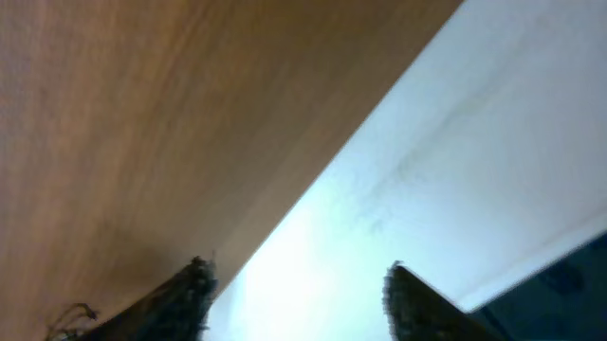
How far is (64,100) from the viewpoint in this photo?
292 mm

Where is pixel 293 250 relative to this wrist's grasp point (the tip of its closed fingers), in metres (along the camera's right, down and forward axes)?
(-0.026, 0.166, 0.679)

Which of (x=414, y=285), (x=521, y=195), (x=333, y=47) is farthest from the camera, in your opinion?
(x=521, y=195)

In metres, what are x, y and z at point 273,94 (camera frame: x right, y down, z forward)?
(-0.044, -0.110, 0.441)

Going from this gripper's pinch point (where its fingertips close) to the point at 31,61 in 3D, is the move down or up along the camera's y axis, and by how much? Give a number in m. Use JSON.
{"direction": "up", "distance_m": 0.126}

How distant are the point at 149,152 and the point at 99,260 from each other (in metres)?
0.243

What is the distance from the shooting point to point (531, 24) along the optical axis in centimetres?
46.2

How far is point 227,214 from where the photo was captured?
0.620m

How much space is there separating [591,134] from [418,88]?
260mm

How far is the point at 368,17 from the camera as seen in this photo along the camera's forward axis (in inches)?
16.88

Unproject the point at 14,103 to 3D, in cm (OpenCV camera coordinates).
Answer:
(-25.7, -6.0, 27.1)

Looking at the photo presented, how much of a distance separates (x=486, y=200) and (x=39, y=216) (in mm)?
637

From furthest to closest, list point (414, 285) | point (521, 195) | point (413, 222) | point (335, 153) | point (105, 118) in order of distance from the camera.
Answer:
point (335, 153) > point (413, 222) > point (521, 195) > point (105, 118) > point (414, 285)

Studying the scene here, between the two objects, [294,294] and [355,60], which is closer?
[355,60]

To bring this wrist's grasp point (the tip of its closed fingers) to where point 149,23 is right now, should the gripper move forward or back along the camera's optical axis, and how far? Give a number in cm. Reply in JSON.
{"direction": "forward", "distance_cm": 18.7}

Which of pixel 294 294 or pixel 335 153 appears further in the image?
pixel 294 294

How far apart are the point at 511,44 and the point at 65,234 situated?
0.718 meters

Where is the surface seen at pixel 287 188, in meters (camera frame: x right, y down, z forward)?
(-0.037, 0.040, 0.685)

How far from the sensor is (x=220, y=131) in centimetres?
43.6

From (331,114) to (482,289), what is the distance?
39.1 cm

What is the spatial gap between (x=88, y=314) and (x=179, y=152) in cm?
45.1

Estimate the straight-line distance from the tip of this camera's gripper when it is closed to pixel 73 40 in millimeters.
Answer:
295

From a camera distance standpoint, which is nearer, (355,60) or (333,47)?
(333,47)

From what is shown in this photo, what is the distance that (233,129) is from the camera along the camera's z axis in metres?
0.447

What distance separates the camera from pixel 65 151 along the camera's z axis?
0.330m

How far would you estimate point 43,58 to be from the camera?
0.258 meters

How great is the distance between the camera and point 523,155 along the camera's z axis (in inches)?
18.48
